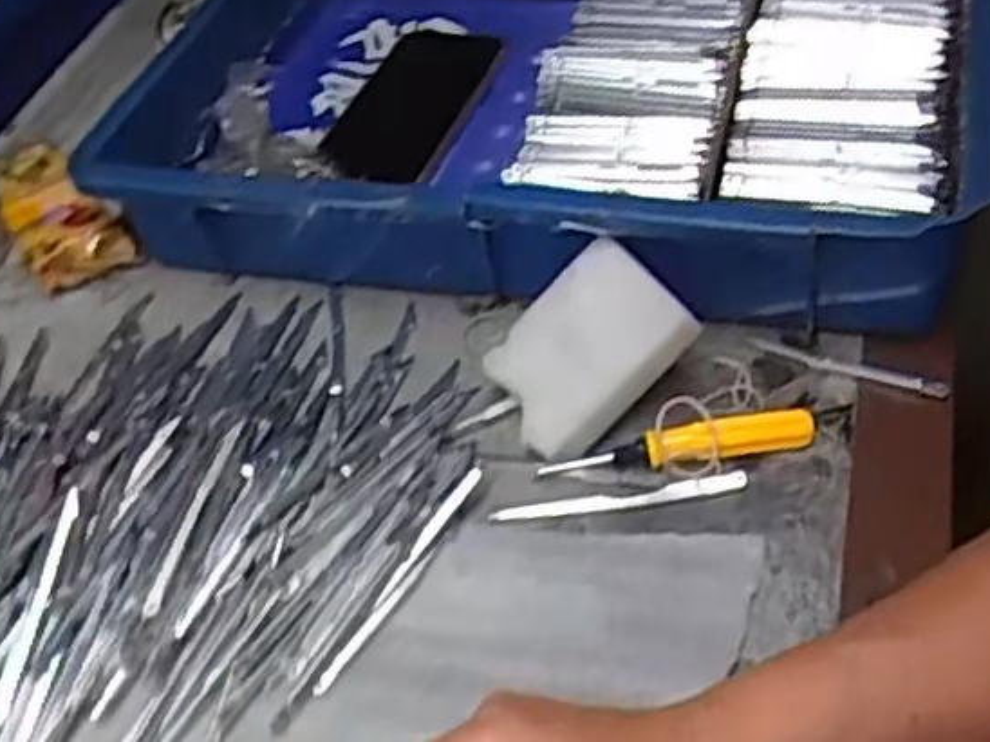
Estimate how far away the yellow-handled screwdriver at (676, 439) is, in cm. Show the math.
Edge pixels: (537, 469), (817, 429)
Real size across the line of sight ~ 11.9 cm
Apparent size = sqrt((817 - 537)**2 + (469 - 429)**2) = 283 px
Focal length ~ 1180 px
Depth = focal length * real size / apparent size = 1180 * 11.9 / 283 = 49.6 cm
